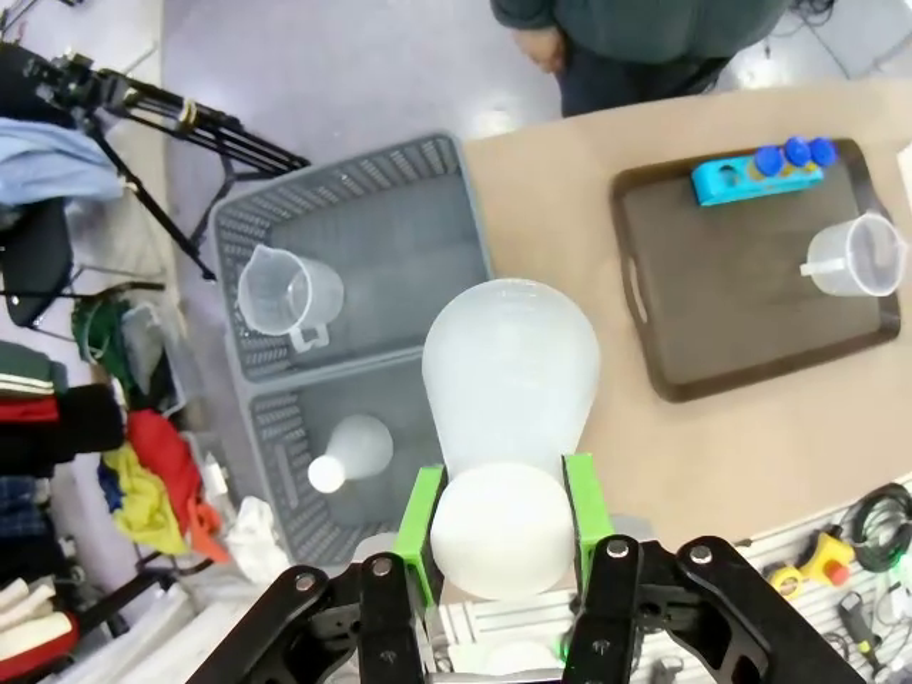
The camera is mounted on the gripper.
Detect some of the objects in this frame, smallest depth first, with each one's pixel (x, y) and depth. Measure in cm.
1. clear plastic beaker: [865, 255], 52.1 cm
2. blue tube rack: [727, 180], 53.3 cm
3. brown serving tray: [718, 301], 59.1 cm
4. clear plastic beaker: [281, 292], 61.9 cm
5. gray plastic basket: [399, 224], 64.1 cm
6. black cable coil: [874, 556], 67.1 cm
7. black tripod: [69, 83], 69.2 cm
8. red cloth: [44, 409], 100.7 cm
9. light blue cloth: [39, 161], 120.7 cm
10. yellow cloth: [146, 516], 141.7 cm
11. red cloth: [158, 446], 145.8 cm
12. red cloth: [205, 520], 148.6 cm

